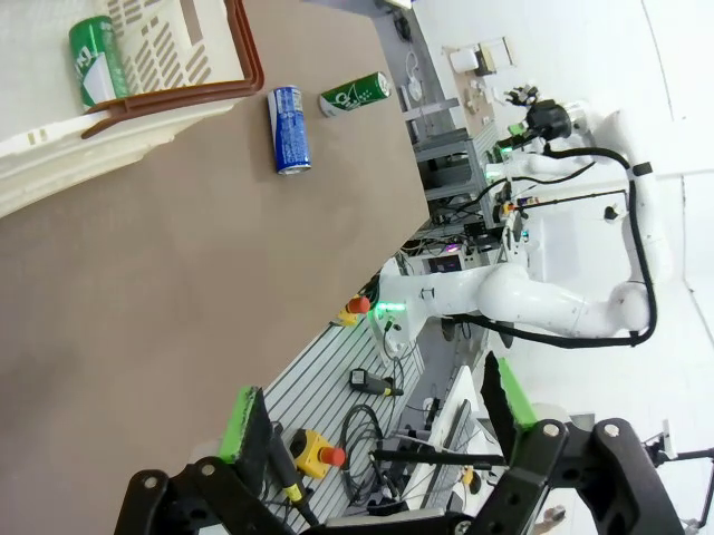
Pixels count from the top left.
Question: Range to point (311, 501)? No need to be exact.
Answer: 797 millimeters.

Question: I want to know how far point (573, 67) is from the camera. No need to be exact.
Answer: 3299 millimeters.

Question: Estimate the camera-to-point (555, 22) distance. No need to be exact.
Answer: 3143 millimeters.

